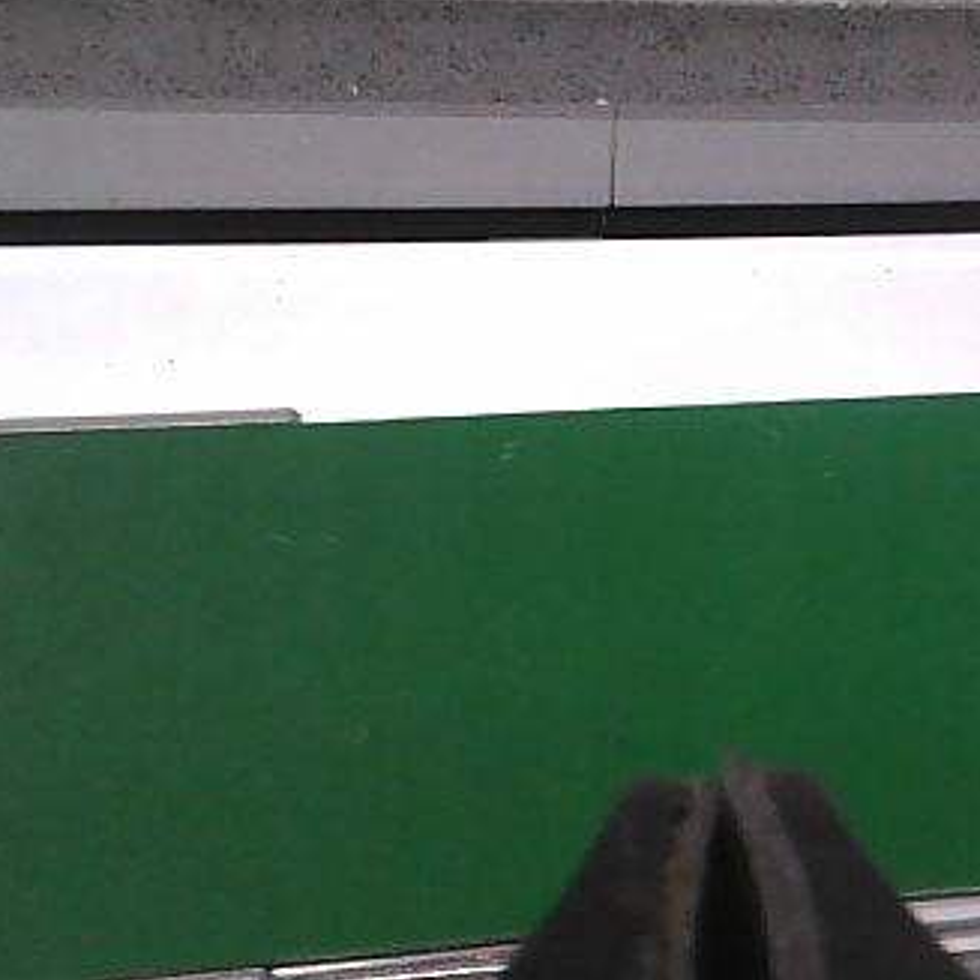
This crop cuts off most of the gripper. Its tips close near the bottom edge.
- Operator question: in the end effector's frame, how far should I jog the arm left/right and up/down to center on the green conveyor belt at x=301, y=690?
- It's 8.3 centimeters left and 6.9 centimeters down.
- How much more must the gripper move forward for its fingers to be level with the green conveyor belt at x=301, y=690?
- About 18.7 centimeters along the axis.
